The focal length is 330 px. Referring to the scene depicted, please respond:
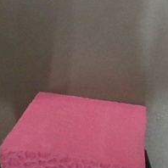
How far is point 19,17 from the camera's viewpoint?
0.565 feet

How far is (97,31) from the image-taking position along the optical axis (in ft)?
0.557

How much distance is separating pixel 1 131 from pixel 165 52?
4.09 inches

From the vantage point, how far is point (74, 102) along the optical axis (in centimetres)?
17.4

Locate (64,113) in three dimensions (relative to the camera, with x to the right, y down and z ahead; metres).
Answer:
(-0.010, 0.014, 0.162)

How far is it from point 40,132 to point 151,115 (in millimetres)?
68

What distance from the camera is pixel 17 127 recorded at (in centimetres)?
14.6

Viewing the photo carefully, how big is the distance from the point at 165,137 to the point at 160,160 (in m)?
0.014

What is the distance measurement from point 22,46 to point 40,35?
1.2cm

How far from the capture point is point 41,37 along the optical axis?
17.4cm

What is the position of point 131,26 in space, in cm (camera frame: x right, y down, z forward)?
(2.4, -3.0, 16.7)

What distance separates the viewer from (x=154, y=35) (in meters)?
0.167

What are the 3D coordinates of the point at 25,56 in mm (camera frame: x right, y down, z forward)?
(-32, -15, 179)

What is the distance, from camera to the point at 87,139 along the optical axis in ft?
0.462

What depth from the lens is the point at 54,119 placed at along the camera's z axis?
0.156 m

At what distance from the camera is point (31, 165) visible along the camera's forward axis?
0.131 meters

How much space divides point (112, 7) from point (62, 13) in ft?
0.086

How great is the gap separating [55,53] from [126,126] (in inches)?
2.18
